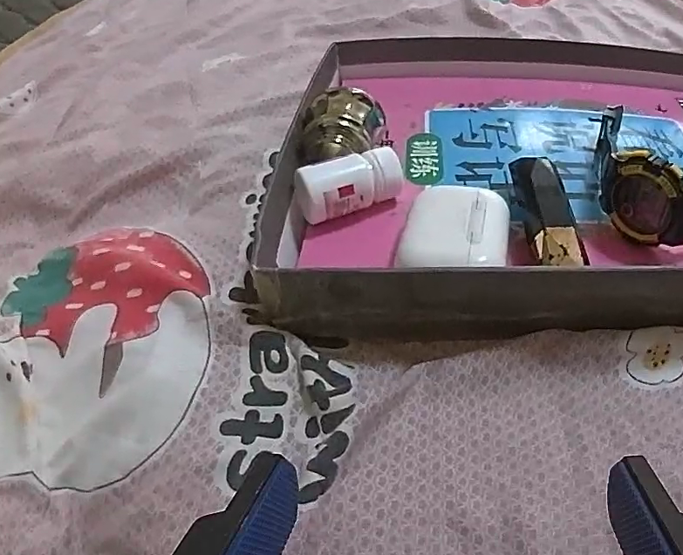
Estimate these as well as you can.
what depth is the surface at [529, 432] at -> Approximately 6.9 inches
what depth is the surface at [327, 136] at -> Approximately 10.1 inches
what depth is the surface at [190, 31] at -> Approximately 18.6 inches
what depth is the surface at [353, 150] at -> Approximately 10.1 inches
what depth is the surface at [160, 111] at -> Approximately 14.0 inches
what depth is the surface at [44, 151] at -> Approximately 13.1 inches
